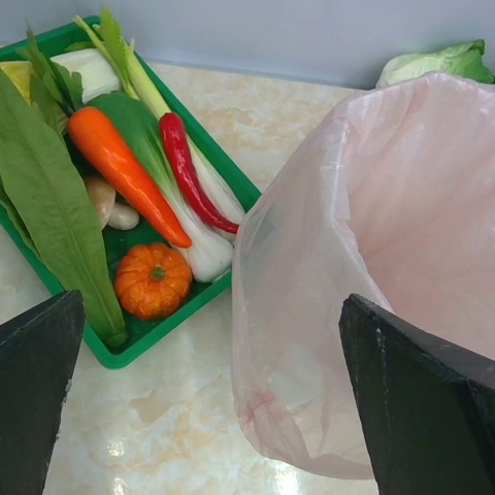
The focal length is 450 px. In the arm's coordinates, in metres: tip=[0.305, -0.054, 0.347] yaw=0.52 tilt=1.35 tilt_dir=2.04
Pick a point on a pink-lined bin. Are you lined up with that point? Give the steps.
Pink-lined bin: pixel (485, 237)
Where the gripper would land, going straight down: (131, 417)
Error right in the picture ≈ 0.246 m
Error up in the picture ≈ 0.114 m
Picture right, in the arm's axes = (cos(yaw), sin(yaw)) = (cos(0.52), sin(0.52)) = (0.868, 0.497)
Picture up, in the arm's axes = (-sin(yaw), cos(yaw)) = (-0.497, 0.868)
Move = error right × picture right + error up × picture up = 0.246 × (0.868, 0.497) + 0.114 × (-0.497, 0.868) = (0.157, 0.221) m
New position = tip + move = (0.305, -0.054) + (0.157, 0.221) = (0.462, 0.167) m
Length of the move = √(0.157² + 0.221²) = 0.271 m
Lined up (within 0.02 m)? 0.271 ≥ 0.02, so no
